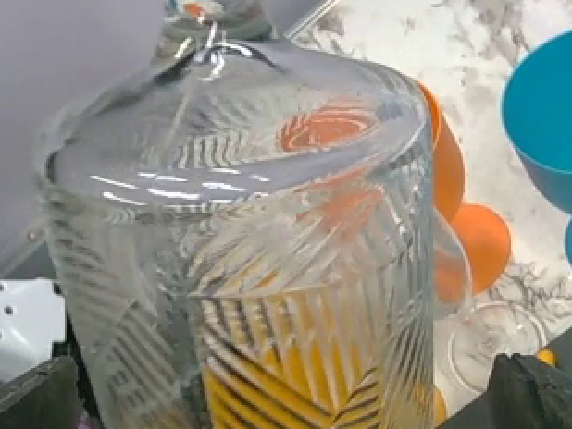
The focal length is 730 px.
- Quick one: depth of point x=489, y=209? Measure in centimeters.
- Its depth is about 53.4 centimeters.
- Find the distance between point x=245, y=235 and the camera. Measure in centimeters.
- About 9.9 centimeters from the camera.
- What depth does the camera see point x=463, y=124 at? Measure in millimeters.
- I'd estimate 578 millimeters.
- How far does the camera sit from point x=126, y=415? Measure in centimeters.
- Roughly 12.1 centimeters from the viewpoint.
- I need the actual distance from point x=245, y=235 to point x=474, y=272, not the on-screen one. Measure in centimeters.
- roughly 44.2 centimeters
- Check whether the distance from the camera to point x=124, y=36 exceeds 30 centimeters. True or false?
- true
